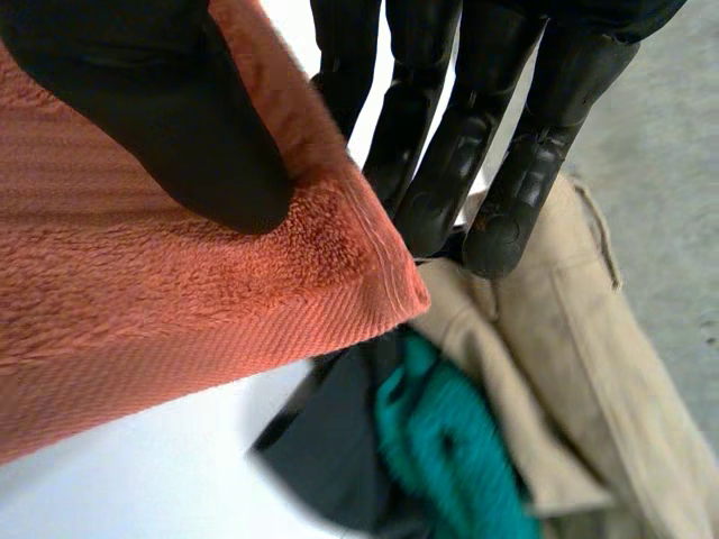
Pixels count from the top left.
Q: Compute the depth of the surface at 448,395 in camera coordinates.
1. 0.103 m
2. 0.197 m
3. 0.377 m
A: 2
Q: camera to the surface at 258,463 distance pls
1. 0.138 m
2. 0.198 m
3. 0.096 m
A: 2
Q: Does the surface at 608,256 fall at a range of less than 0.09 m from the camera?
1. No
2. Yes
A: 1
